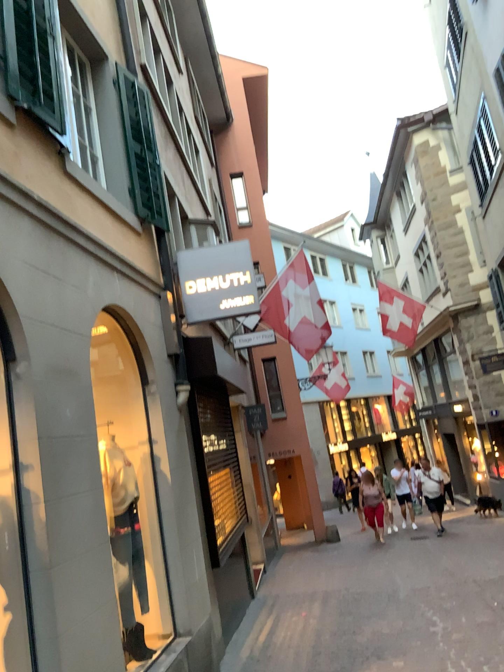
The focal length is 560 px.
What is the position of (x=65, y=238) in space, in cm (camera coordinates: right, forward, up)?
(-119, 361, 58)

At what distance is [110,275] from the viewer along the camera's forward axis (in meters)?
4.34

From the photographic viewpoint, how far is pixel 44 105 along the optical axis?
3586 mm

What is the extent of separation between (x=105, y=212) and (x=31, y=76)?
117 centimetres

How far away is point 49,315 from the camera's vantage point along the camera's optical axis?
127 inches

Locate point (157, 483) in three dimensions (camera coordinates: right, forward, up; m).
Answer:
(-0.79, 4.73, -1.30)

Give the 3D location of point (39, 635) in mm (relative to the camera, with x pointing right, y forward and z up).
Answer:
(-1024, 2723, -1485)

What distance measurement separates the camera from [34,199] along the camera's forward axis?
3252 millimetres

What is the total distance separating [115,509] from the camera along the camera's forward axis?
431 cm

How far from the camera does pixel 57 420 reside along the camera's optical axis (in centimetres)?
309

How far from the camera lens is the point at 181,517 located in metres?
4.80

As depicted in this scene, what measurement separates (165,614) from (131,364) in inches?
78.1

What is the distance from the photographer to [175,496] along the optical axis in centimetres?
483

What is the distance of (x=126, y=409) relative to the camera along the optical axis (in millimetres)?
4750

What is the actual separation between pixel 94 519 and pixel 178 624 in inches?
68.0
